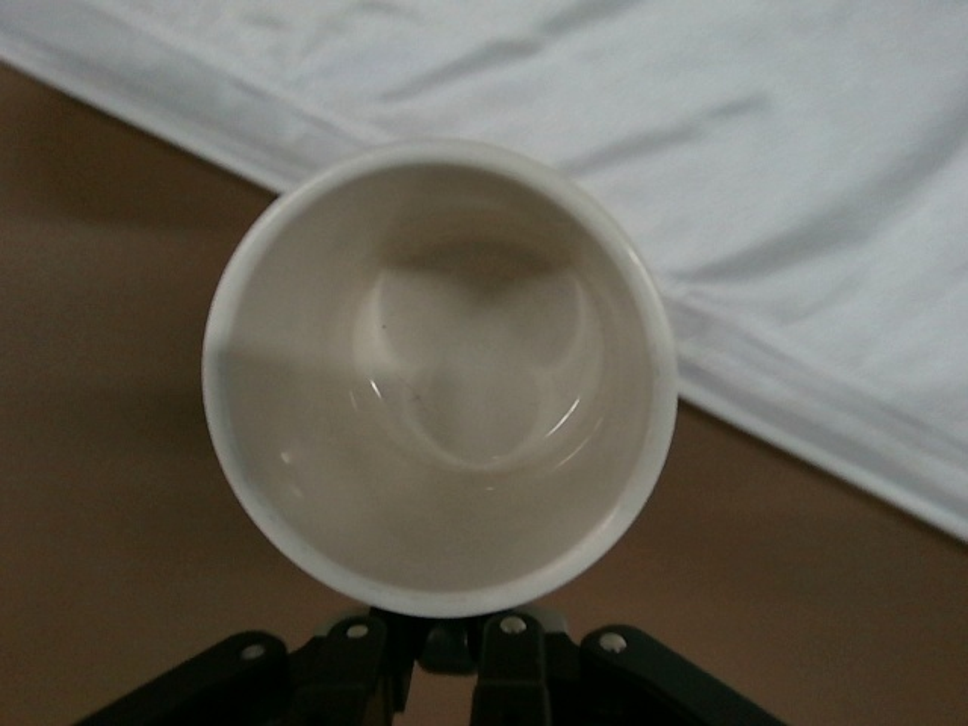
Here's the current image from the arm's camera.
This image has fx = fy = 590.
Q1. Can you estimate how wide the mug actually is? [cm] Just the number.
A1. 9.4

